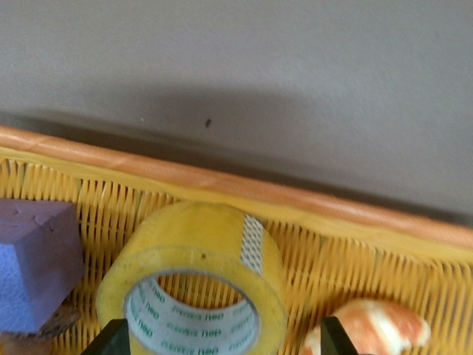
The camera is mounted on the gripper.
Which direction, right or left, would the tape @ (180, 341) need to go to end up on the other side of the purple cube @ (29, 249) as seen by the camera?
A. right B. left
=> B.
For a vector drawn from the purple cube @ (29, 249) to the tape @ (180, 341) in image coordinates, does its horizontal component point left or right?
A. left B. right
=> B.
